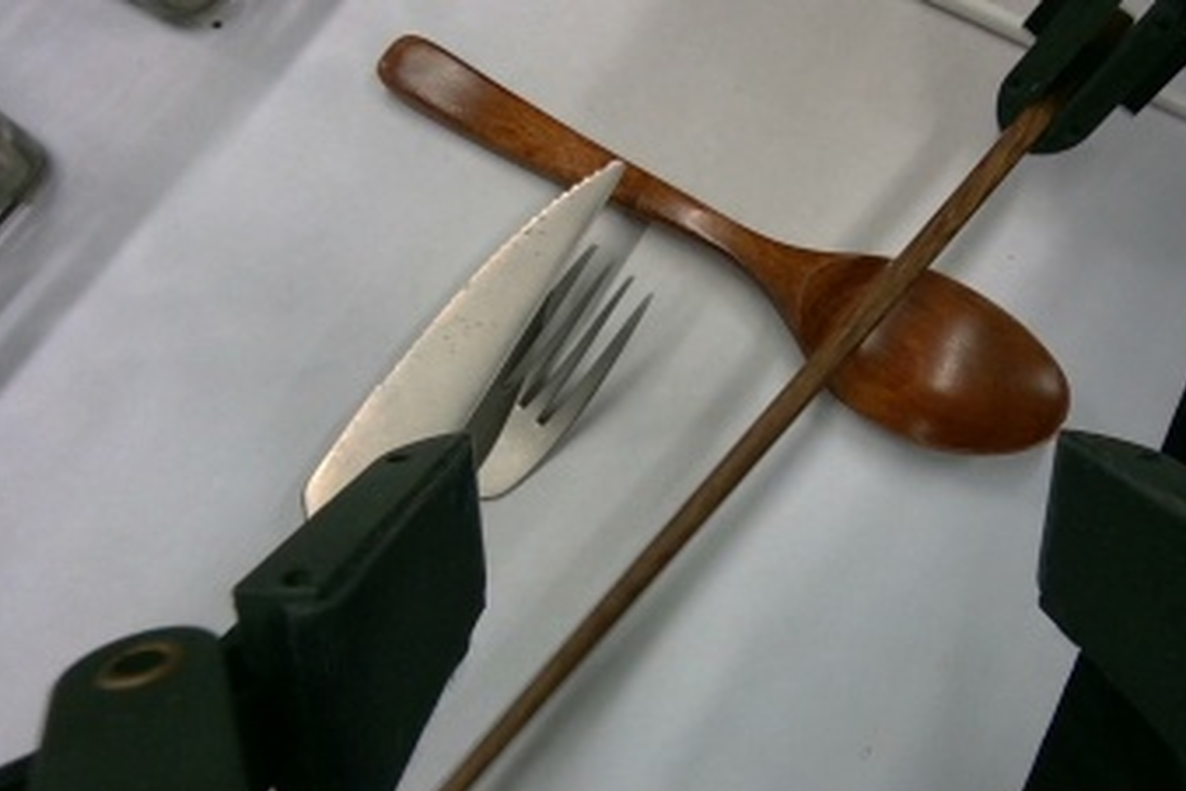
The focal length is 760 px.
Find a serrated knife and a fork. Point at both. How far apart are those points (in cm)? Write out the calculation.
Serrated knife: at (421, 404), depth ≈ 15.8 cm
Fork: at (530, 400), depth ≈ 17.2 cm
Offset in the image plane ≈ 1.9 cm
Depth offset = 17.2 - 15.8 = 1.4 cm
Straight-line distance = √(offset in the image plane² + depth offset²) = √(1.9² + 1.4²) = 2.4 cm
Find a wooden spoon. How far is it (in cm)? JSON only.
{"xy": [953, 376], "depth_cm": 16.9}
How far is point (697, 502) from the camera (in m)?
0.167
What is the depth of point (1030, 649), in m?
0.175
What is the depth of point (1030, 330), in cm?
19.3
